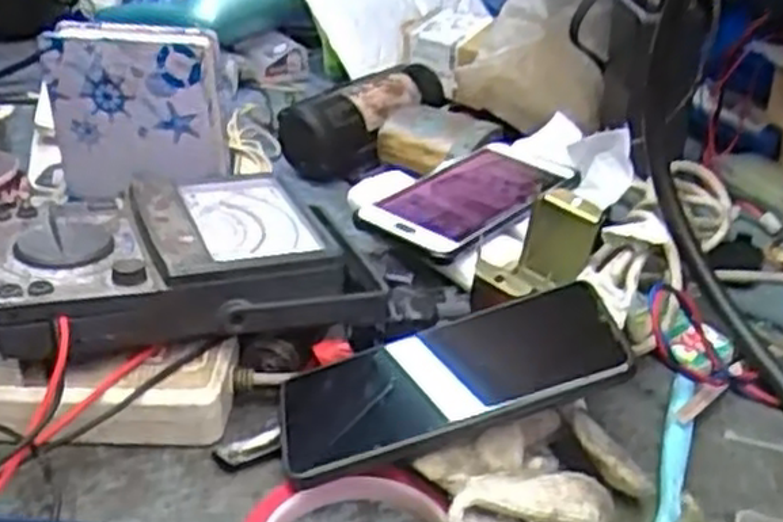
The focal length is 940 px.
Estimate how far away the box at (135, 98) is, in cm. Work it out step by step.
Edges: (50, 109), (225, 110)
Real size across the view ~ 10.3 cm
Apparent size = sqrt((225 - 50)**2 + (110 - 109)**2) = 175 px
Distance from the camera = focal length * real size / apparent size = 940 * 10.3 / 175 = 55.3 cm
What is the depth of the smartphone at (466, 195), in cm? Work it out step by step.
Edges: (358, 216), (575, 173)
Real size across the view ~ 14.7 cm
Apparent size = sqrt((575 - 358)**2 + (216 - 173)**2) = 221 px
Distance from the camera = focal length * real size / apparent size = 940 * 14.7 / 221 = 62.5 cm
